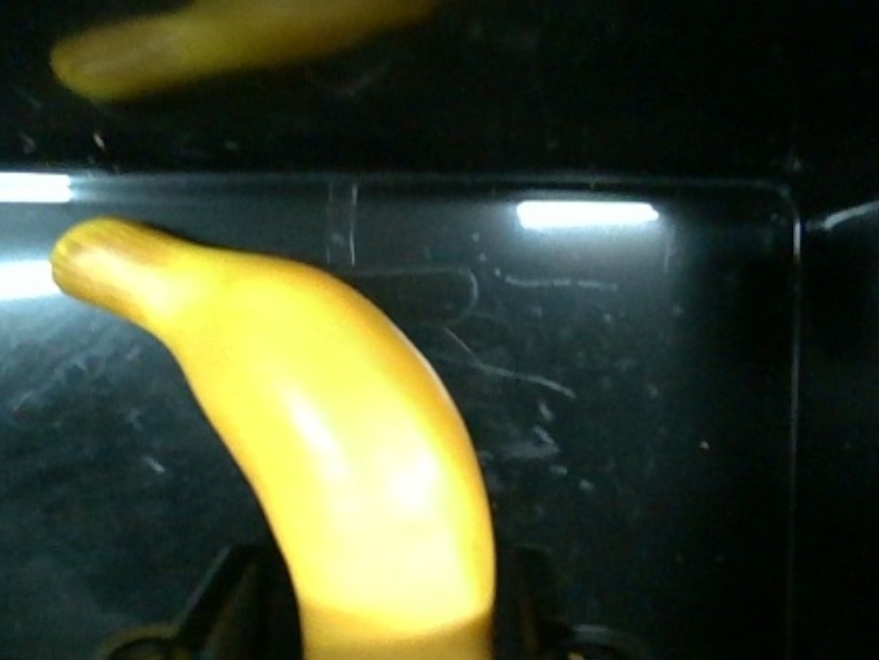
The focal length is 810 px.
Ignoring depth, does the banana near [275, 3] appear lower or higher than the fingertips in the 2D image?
Higher

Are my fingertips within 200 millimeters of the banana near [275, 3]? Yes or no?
Yes

